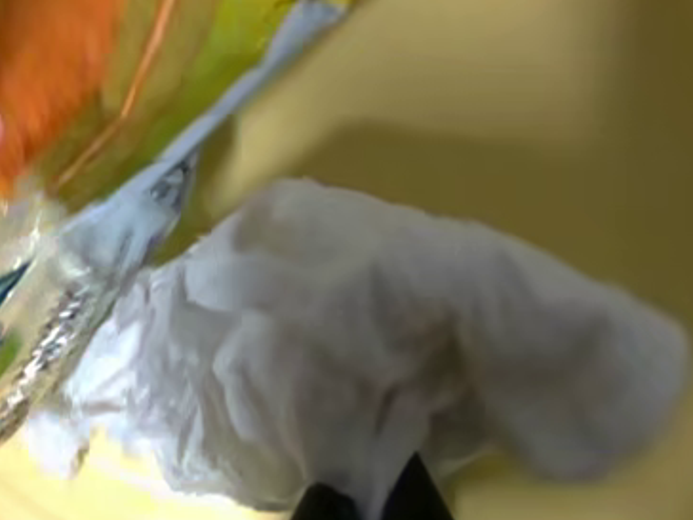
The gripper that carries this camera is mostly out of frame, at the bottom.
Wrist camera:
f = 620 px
From the look of it, the yellow plate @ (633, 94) is 8.3 cm from the camera.
In the eye-in-hand camera, the up/down gap between the gripper's aim and the yellow plate is 5.8 cm up.
